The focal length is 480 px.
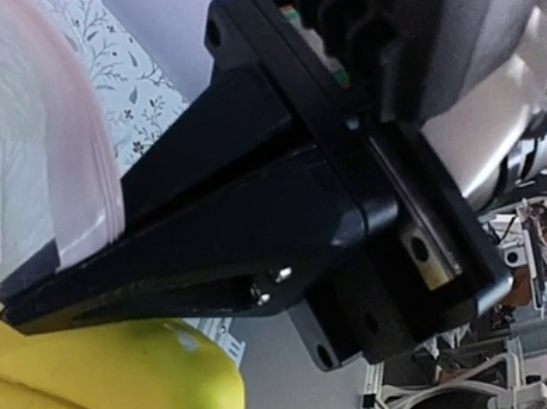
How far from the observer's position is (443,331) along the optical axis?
0.106 m

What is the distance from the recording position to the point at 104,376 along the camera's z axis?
0.111 meters

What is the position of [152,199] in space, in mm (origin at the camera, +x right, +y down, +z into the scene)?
(-25, -1, 96)

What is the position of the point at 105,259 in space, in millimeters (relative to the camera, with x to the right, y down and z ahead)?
(-34, 11, 92)

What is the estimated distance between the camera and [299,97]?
103mm

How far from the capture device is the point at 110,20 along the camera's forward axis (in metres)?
0.599

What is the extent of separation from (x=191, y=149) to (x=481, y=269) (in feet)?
0.221

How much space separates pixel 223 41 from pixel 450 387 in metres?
1.715

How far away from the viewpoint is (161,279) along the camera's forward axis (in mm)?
94

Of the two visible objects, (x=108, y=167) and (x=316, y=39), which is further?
(x=316, y=39)

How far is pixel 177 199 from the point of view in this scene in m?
0.097

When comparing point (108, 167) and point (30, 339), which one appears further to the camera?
point (30, 339)

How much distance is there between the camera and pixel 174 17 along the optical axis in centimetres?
65.8

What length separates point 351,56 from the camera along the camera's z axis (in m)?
0.067

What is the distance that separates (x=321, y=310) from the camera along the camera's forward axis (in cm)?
13.4

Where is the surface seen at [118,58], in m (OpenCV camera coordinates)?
(-0.200, -0.196, 0.589)

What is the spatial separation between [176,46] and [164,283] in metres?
0.660

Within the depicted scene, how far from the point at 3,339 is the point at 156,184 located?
7.5cm

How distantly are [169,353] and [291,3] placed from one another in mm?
95
